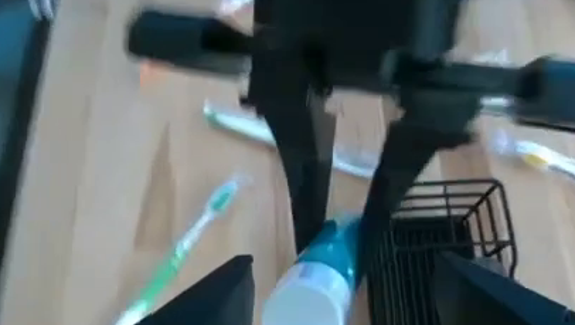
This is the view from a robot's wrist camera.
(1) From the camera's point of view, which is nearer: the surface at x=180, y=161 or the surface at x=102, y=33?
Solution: the surface at x=180, y=161
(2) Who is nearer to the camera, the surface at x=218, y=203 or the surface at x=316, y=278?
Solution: the surface at x=316, y=278
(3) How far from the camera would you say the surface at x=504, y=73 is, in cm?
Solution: 16.3 centimeters
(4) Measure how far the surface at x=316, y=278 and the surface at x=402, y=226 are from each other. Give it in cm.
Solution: 25.5 centimeters
